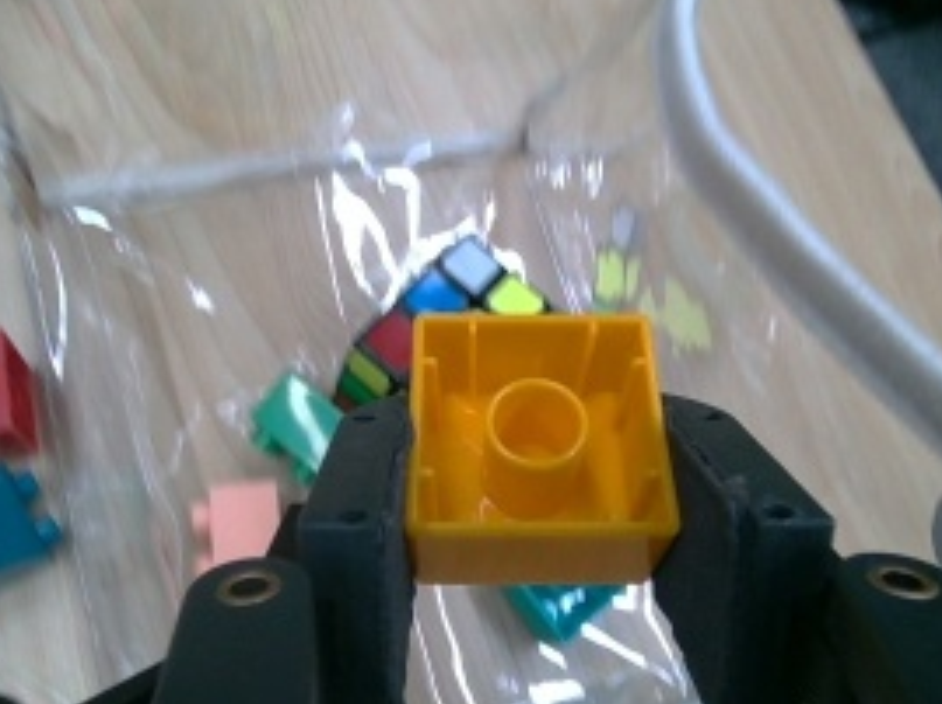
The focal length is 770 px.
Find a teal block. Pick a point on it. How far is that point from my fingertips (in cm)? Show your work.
Where the fingertips would meet: at (528, 448), depth ≈ 11.2 cm
Teal block: at (295, 418), depth ≈ 23.3 cm
Forward = object depth - fingertip depth = 23.3 - 11.2 = 12.1 cm
Right of the fingertips ≈ -6.1 cm
Down from the fingertips ≈ -0.2 cm
Total distance = √(forward² + right² + down²) = √(12.1² + (-6.1)² + (-0.2)²) = 13.6 cm
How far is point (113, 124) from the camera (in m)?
0.283
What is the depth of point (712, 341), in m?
0.326
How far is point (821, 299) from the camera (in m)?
0.092
